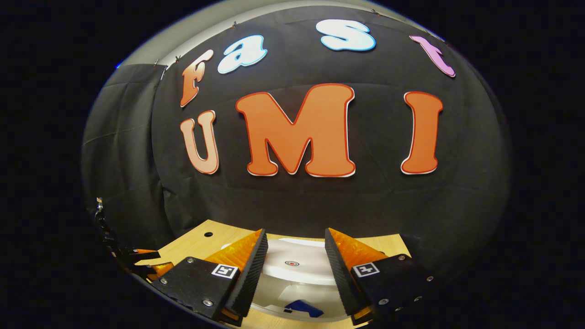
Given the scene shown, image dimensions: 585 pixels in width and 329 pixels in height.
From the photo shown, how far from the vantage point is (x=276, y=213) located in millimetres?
553

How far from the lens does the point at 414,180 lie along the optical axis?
0.356m

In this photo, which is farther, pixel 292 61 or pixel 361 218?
pixel 361 218

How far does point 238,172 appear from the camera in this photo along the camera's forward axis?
51.4 centimetres

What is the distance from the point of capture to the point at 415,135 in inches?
11.72

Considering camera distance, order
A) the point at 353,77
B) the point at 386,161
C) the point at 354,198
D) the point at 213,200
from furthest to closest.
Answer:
the point at 213,200 → the point at 354,198 → the point at 386,161 → the point at 353,77

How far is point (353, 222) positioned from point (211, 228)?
31.48 inches

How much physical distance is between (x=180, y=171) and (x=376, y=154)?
3.101ft

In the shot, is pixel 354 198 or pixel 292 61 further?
pixel 354 198

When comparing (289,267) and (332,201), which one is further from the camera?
(332,201)

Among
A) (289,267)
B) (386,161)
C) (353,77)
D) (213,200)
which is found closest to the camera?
(289,267)

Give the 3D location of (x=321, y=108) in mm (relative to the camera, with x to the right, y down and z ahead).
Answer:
(73, -173, 344)

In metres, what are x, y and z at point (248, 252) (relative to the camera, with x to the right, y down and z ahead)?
(-0.032, 0.066, 0.083)

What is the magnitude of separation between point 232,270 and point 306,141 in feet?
1.194

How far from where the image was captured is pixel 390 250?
1.427 ft

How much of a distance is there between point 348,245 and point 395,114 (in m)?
0.389

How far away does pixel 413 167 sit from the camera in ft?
1.103

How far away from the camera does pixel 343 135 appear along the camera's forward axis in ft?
1.174

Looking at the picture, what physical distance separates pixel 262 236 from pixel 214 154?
51.5 cm

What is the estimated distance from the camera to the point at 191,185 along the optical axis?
2.263 ft

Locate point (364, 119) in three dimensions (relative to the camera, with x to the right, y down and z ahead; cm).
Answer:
(18.5, -14.6, 33.2)

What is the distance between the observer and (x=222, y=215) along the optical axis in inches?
28.11

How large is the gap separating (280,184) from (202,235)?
66.3 centimetres
